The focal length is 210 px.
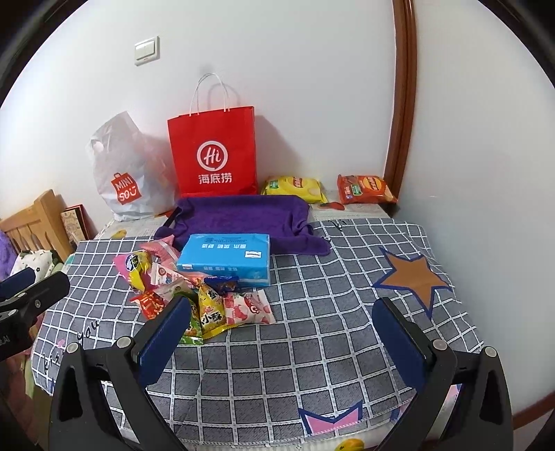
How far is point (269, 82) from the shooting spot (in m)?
0.502

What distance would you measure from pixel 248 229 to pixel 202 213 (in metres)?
0.165

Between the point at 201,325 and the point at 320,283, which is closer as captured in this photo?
the point at 201,325

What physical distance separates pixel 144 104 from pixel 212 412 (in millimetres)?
775

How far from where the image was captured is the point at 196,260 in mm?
333

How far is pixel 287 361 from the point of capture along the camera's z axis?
0.249 metres

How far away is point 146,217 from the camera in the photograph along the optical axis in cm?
55.5

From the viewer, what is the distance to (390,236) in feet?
1.594

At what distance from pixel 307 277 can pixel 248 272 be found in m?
0.110

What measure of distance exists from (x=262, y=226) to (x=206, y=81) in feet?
1.505

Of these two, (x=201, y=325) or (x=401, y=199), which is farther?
(x=401, y=199)

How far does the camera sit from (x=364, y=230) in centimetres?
50.1

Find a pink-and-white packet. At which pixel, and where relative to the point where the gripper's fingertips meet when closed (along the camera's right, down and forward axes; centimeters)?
(250,307), offset (-4.6, 6.7, 16.8)

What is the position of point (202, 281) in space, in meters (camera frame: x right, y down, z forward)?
(-0.124, 0.072, 0.317)

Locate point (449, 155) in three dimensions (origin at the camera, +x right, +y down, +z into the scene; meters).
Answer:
(0.443, -0.212, 0.407)

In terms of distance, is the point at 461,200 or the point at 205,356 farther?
the point at 461,200

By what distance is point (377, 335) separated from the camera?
268mm

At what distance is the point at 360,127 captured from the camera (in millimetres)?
598
